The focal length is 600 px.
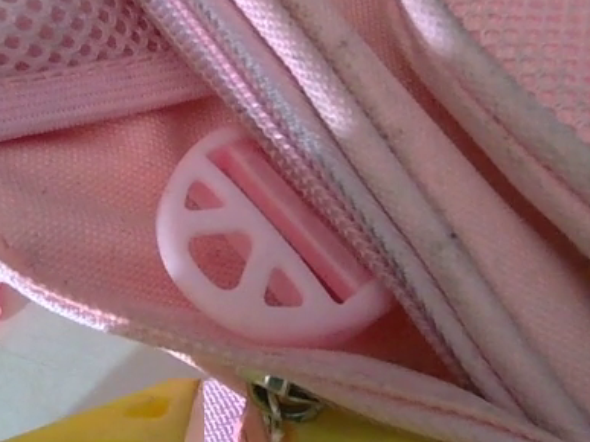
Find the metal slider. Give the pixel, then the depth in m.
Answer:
(284,403), 0.077 m

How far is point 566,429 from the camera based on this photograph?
0.226 feet

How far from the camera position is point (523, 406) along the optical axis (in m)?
0.071

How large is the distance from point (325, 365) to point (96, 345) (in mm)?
107

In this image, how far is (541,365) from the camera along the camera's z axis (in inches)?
2.78

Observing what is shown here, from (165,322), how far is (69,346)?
101 millimetres

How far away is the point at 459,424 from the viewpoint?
6.6 centimetres

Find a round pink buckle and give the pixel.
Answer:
(256,233)

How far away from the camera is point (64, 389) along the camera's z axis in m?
0.158

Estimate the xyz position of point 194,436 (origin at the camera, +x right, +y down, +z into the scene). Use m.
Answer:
(-0.014, 0.029, 0.082)

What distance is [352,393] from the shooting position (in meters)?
0.069

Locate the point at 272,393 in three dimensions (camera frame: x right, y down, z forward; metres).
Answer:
(-0.003, 0.021, 0.075)

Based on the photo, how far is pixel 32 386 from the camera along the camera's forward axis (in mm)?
160

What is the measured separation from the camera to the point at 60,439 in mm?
71
